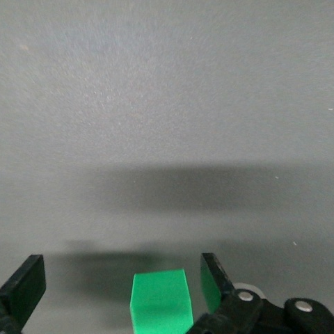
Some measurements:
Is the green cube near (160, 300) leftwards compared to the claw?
No.

